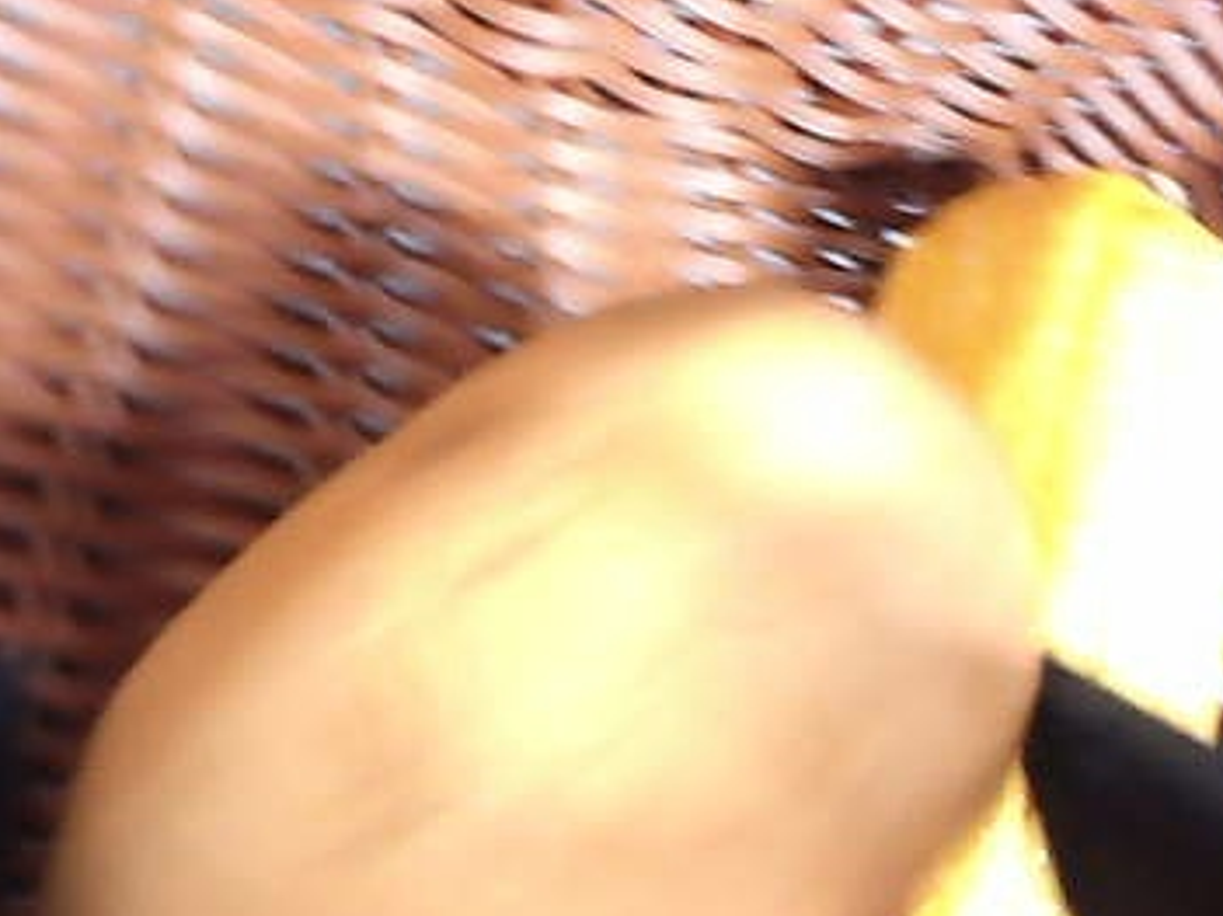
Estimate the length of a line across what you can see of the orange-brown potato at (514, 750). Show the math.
Real size ≈ 6.5 cm
Opposite edges: (88, 750), (1012, 750)
Apparent size = 1012 - 88 = 924 px
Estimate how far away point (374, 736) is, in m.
0.098
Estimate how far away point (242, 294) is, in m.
0.184
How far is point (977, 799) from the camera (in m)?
0.113
